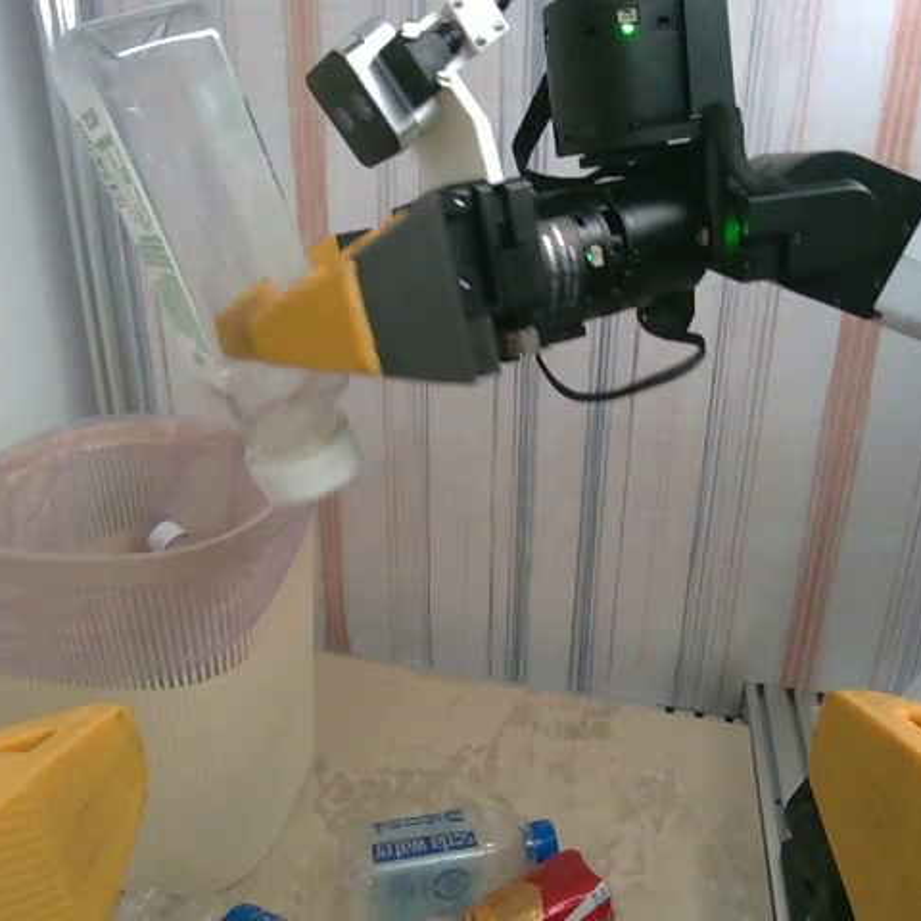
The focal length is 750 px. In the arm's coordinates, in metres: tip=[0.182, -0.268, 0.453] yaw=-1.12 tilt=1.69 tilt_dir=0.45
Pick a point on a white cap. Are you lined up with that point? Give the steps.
White cap: at (290, 471)
Spot straight below the gripper: below the image
Gap right in the image ~ -0.065 m
Gap up in the image ~ 0.174 m
Image right, in the arm's axes = (cos(yaw), sin(yaw)) = (cos(-1.12), sin(-1.12)) = (0.436, -0.900)
Image up, in the arm's axes = (-sin(yaw), cos(yaw)) = (0.900, 0.436)
Move = gap right * image right + gap up * image up = -0.065 * (0.436, -0.900) + 0.174 * (0.900, 0.436) = (0.128, 0.134) m
Target = tip + move = (0.182, -0.268) + (0.128, 0.134) = (0.310, -0.134) m
Length of the move = sqrt(0.128**2 + 0.134**2) = 0.185 m
Lined up (within 0.02 m)? 0.185 >= 0.02, so no
